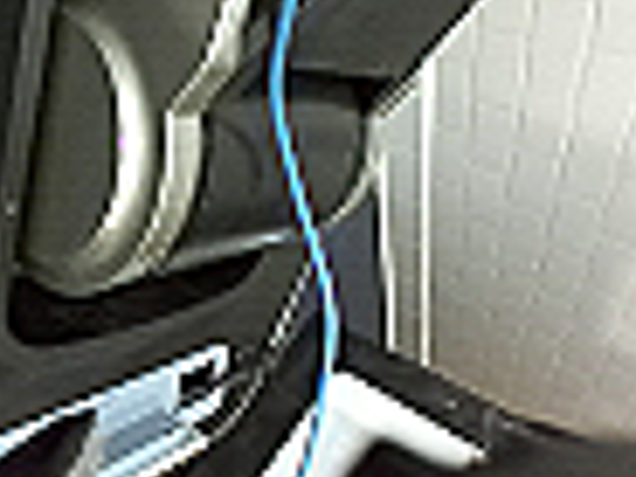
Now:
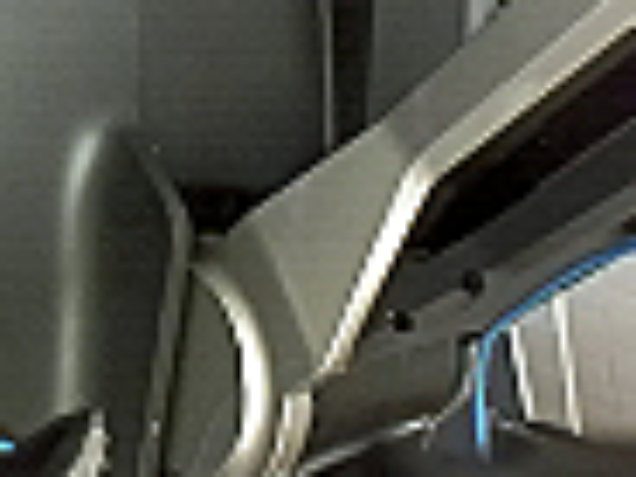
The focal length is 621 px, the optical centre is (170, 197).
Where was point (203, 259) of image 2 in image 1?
out of view
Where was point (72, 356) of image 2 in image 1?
out of view
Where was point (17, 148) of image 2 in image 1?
out of view
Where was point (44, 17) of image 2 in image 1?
out of view
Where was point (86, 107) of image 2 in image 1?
out of view
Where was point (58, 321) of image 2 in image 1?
out of view
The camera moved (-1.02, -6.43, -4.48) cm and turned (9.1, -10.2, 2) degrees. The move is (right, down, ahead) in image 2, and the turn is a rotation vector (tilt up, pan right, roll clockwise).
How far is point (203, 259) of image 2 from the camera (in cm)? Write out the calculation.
Match in image 1: out of view, so can't triangulate
Depth ≈ 28.4 cm
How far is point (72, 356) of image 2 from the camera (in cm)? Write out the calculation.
Match in image 1: out of view, so can't triangulate
Depth ≈ 29.3 cm
